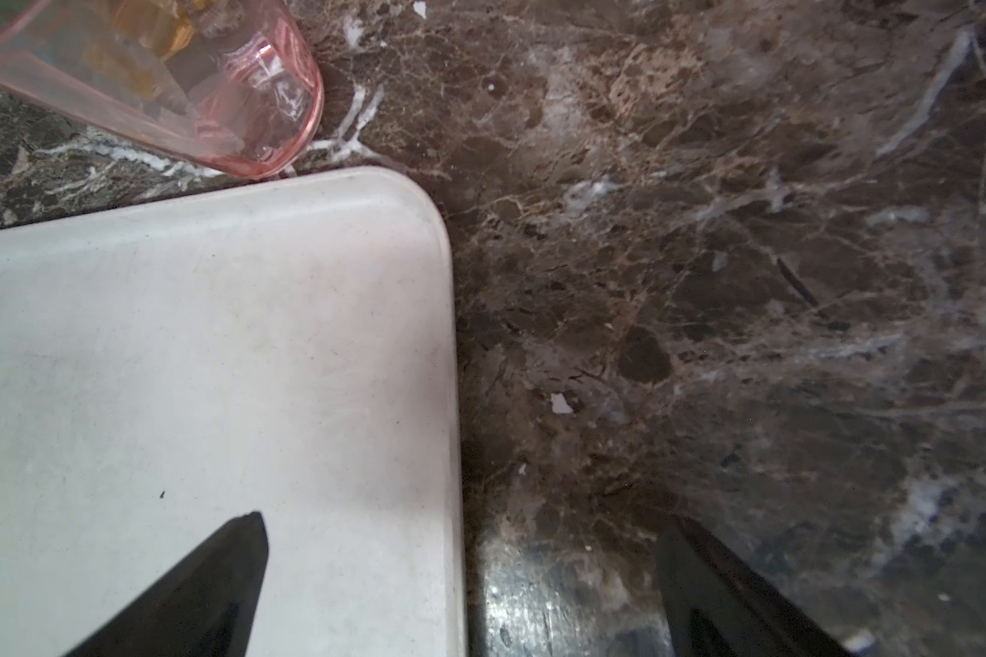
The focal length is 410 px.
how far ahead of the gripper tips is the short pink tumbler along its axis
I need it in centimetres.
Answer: 5.5
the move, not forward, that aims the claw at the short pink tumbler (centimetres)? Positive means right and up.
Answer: (-8.1, 10.0)
